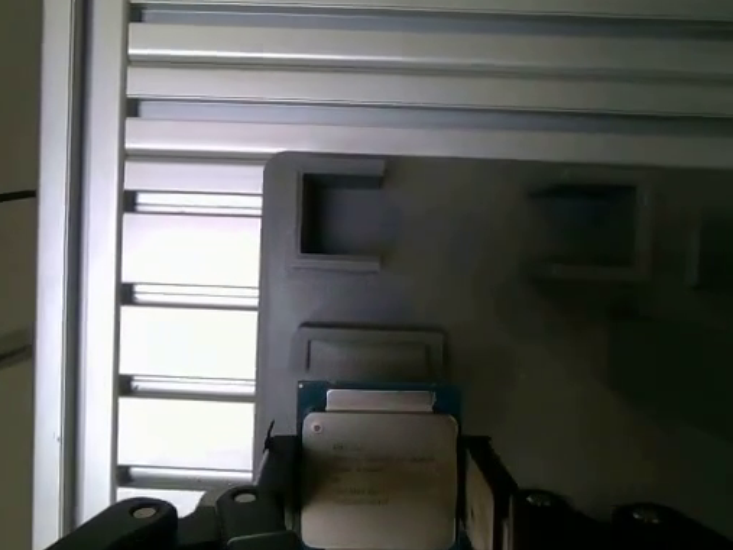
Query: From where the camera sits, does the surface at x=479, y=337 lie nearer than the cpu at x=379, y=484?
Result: no
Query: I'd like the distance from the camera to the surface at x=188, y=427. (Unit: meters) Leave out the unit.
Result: 0.241
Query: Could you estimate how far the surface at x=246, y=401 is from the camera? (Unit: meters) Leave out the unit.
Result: 0.242
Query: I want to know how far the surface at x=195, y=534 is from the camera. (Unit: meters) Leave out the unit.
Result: 0.105
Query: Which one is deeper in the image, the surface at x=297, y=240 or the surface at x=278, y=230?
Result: surface at x=278, y=230
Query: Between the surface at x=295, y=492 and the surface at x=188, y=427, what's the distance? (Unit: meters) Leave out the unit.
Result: 0.108
